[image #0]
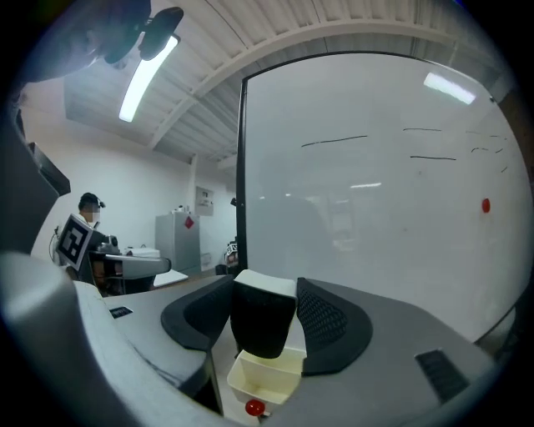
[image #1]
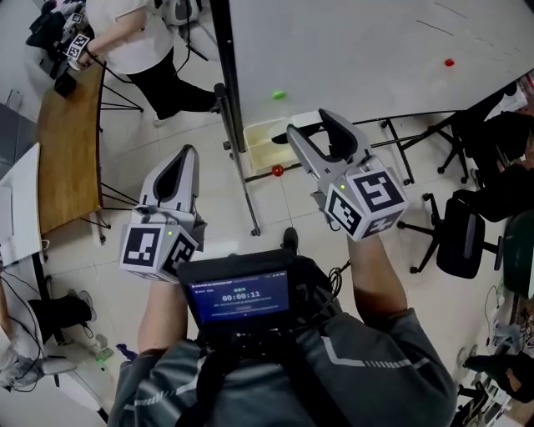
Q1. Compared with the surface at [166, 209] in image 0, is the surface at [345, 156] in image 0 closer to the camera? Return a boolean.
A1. True

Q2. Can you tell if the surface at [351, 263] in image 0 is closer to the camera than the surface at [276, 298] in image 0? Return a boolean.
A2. False

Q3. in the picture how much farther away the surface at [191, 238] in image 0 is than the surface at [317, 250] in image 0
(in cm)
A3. By about 183.6cm.

